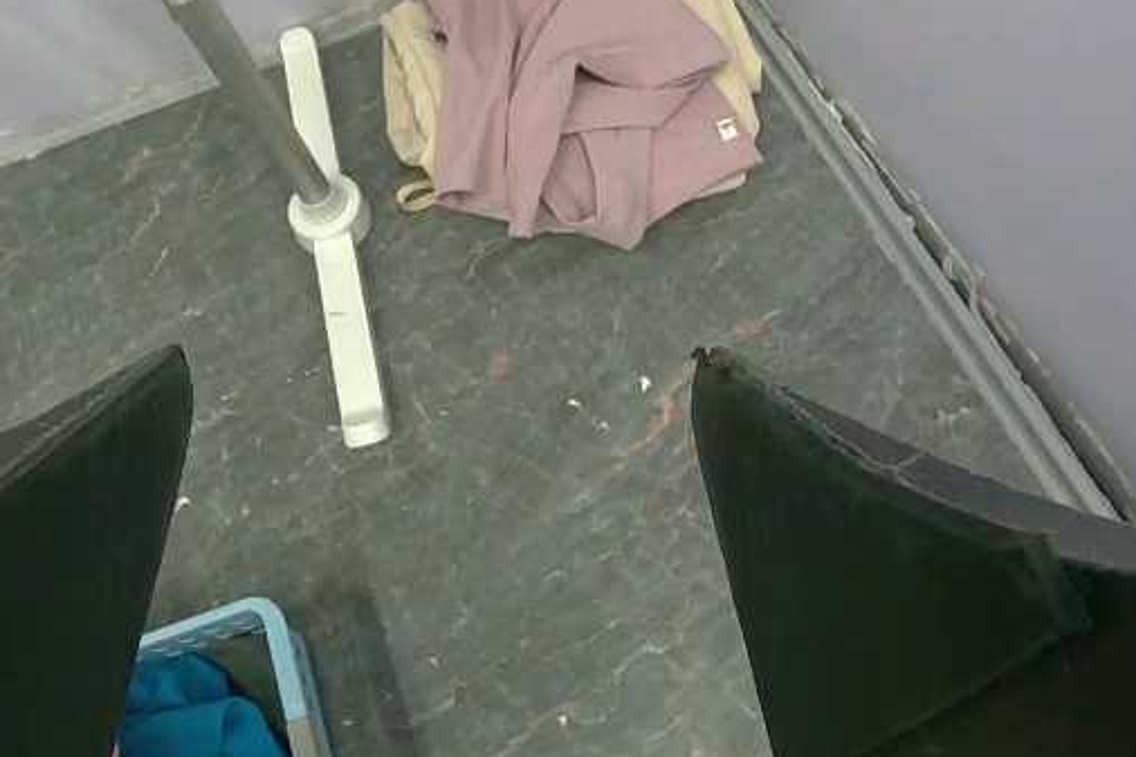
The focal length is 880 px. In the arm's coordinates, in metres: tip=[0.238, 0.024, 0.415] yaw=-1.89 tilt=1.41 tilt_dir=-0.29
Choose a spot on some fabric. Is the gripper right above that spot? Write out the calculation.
Fabric: pixel (191, 735)
Where the gripper would land: (583, 657)
Error right in the picture ≈ -0.184 m
Error up in the picture ≈ -0.042 m
Picture right, in the arm's axes = (cos(yaw), sin(yaw)) = (cos(-1.89), sin(-1.89)) = (-0.314, -0.949)
Picture up, in the arm's axes = (-sin(yaw), cos(yaw)) = (0.949, -0.314)
Move = error right × picture right + error up × picture up = -0.184 × (-0.314, -0.949) + (-0.042) × (0.949, -0.314) = (0.018, 0.188) m
Goal = tip + move = (0.238, 0.024) + (0.018, 0.188) = (0.256, 0.212) m
Length of the move = √(0.018² + 0.188²) = 0.189 m
Lined up (within 0.02 m)? 0.189 ≥ 0.02, so no
